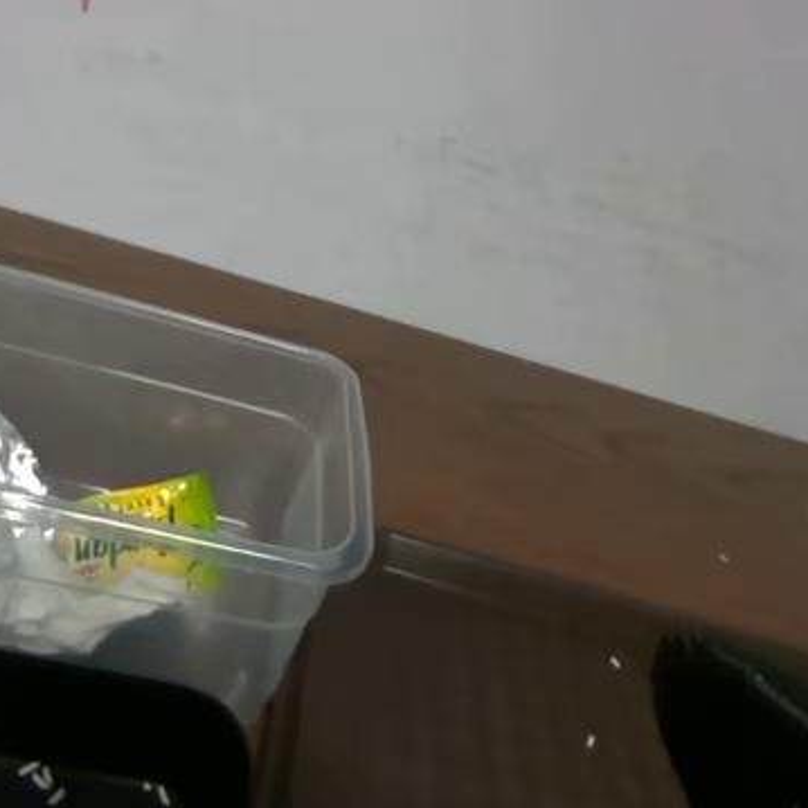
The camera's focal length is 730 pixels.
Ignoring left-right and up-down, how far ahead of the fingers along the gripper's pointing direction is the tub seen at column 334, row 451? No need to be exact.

Close to 18 centimeters.

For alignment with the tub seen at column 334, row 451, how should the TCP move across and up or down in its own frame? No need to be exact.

It's 1 centimeter right and 7 centimeters down in the gripper's frame.

